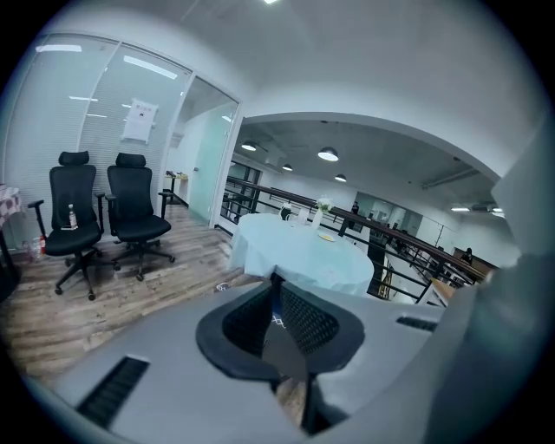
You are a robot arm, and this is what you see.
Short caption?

Office mezzanine seen past a gripper

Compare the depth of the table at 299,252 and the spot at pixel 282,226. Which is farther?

That's the spot at pixel 282,226.

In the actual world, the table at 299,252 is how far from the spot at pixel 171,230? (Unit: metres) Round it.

About 2.1 metres, straight-line.

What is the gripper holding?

Nothing visible

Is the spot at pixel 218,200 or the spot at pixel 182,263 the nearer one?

That's the spot at pixel 182,263.

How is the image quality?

It is a slightly soft fisheye view with dark corners and cool indoor light.

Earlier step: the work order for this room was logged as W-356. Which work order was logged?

W-356

